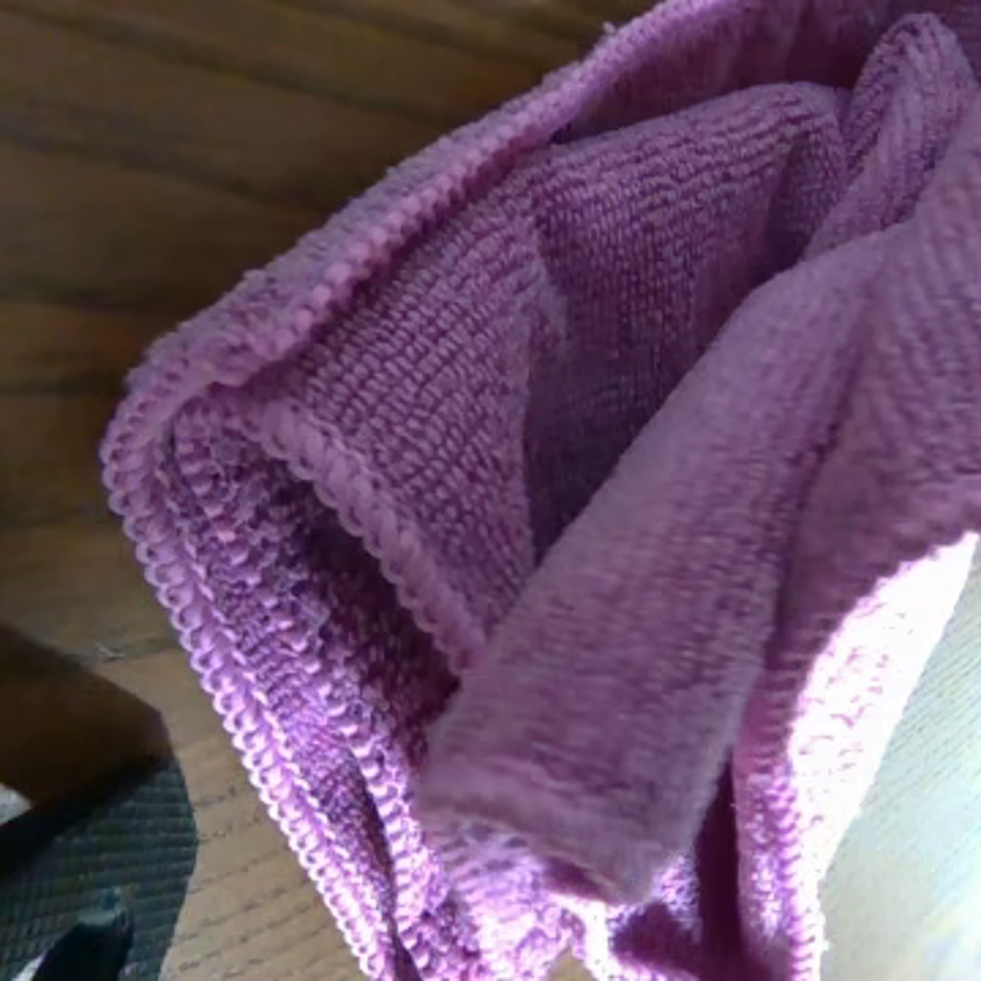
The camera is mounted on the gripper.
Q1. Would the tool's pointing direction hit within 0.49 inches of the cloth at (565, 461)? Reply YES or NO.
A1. NO

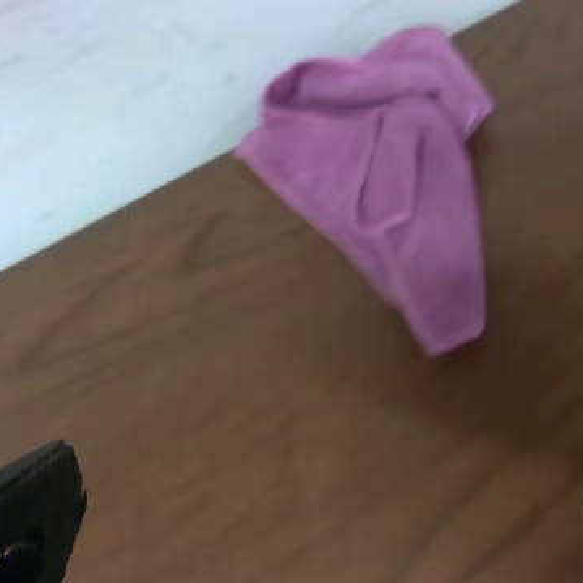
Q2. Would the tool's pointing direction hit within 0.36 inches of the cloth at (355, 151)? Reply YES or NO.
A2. NO

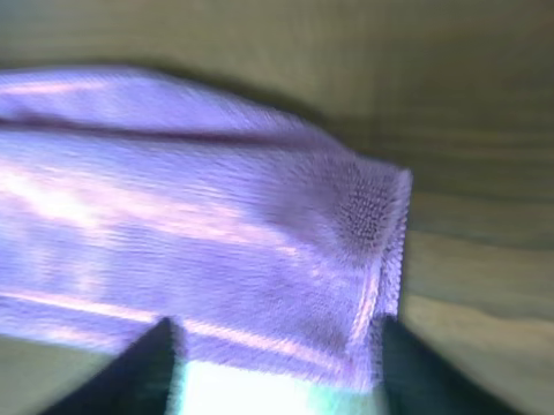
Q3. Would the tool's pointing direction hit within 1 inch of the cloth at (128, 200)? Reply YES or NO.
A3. NO

